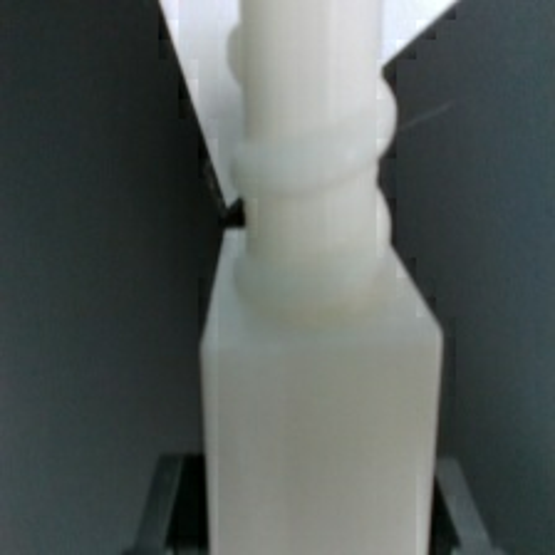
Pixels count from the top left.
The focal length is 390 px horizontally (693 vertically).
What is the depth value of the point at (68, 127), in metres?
0.086 metres
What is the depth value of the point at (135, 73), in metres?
0.084 metres
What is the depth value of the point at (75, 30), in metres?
0.082 metres
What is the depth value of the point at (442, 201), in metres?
0.093 metres
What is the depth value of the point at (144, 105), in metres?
0.085 metres
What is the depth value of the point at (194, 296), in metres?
0.095 metres
